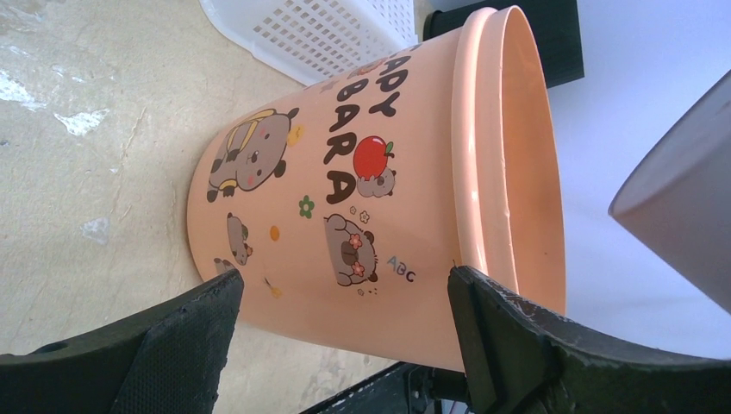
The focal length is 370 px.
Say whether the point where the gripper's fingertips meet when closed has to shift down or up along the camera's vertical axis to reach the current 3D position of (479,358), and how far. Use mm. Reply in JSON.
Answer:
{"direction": "down", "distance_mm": 22}

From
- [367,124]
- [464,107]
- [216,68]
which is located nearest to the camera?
[464,107]

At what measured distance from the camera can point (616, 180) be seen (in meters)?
0.76

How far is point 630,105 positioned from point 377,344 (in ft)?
2.70

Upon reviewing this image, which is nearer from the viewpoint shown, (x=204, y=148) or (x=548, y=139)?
(x=548, y=139)

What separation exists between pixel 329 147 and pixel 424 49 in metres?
0.07

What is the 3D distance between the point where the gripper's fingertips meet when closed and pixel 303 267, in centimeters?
5.8

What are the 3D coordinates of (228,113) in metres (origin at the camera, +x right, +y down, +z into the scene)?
(-0.128, -0.088, 0.333)

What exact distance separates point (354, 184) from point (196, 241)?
0.15m

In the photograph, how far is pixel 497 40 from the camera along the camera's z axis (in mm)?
162

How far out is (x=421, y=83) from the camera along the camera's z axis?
6.66 inches

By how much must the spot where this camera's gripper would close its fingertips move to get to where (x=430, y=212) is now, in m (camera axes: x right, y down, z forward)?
(0.032, -0.024, 0.005)

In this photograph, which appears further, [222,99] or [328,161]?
[222,99]

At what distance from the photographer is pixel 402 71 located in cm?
18.4

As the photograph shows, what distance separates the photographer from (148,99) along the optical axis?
0.27 m

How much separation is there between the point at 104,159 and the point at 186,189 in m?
0.06

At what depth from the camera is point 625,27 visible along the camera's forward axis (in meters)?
0.77

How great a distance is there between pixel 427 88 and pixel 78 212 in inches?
8.91

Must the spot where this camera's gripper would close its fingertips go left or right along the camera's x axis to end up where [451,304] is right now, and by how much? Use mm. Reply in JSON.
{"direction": "right", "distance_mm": 40}

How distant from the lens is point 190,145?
299mm

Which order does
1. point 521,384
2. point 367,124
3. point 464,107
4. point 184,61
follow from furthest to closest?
point 184,61 > point 367,124 > point 464,107 > point 521,384

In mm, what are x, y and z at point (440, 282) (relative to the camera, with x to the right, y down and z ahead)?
(29, 30, 156)

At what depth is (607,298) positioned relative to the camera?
2.462 feet

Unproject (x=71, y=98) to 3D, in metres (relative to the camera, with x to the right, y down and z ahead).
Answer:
(-0.190, -0.071, 0.232)

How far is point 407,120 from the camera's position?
16.5 cm

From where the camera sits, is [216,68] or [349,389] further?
[349,389]

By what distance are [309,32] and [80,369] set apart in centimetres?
36.5
